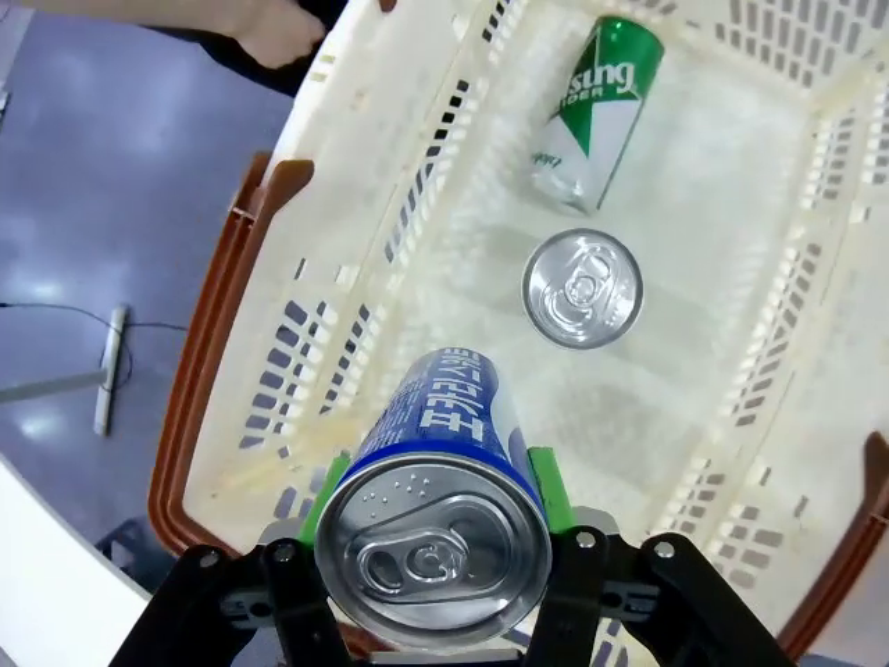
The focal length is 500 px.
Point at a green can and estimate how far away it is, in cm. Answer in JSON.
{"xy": [597, 93], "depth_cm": 26.6}
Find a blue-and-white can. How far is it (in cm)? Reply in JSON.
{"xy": [438, 459], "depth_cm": 10.0}
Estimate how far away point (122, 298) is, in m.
1.50
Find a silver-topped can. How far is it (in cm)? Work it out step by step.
Location: (584, 288)
Edges: (522, 289), (642, 289)
Apparent size = 642 - 522 = 120 px
Real size ≈ 5.1 cm
Distance from the camera = focal length × real size / apparent size = 500 × 5.1 / 120 = 21.2 cm
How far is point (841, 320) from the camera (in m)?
0.19
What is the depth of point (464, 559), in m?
0.10
